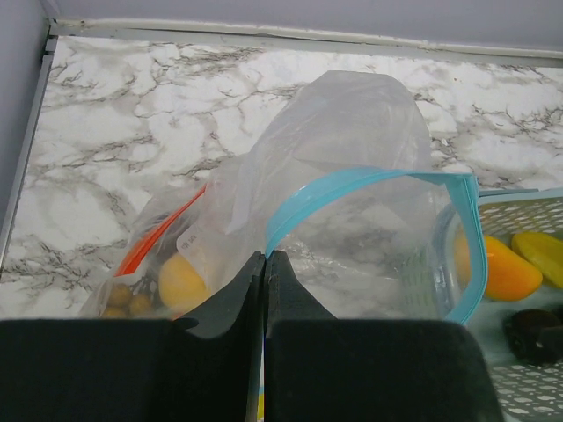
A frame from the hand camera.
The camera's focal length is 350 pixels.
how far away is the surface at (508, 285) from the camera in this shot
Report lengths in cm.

The surface at (508, 285) appears at a camera distance of 40.2 cm.

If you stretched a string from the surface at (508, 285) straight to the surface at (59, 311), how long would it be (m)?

From the surface at (508, 285) to the surface at (59, 311) it is 0.544 m.

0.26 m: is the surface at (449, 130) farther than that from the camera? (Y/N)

Y

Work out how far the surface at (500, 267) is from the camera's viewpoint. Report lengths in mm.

Seen from the camera, the surface at (500, 267) lies at a depth of 399 mm.

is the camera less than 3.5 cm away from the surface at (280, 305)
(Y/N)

N

